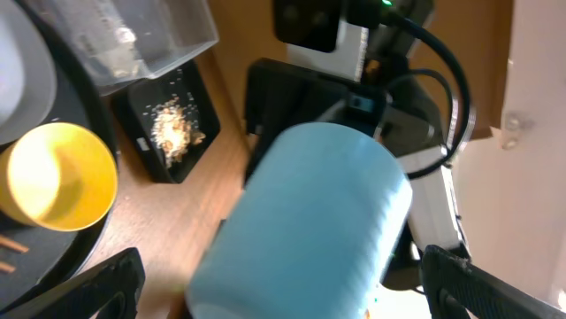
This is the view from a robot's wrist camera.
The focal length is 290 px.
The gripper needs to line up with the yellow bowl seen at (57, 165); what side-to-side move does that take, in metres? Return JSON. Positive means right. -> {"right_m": -0.276}
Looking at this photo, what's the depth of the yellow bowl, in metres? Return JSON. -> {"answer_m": 0.347}
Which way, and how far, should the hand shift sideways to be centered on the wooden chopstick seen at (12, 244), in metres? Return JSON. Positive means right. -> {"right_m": -0.278}
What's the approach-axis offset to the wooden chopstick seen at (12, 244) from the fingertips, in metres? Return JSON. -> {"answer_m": 0.153}
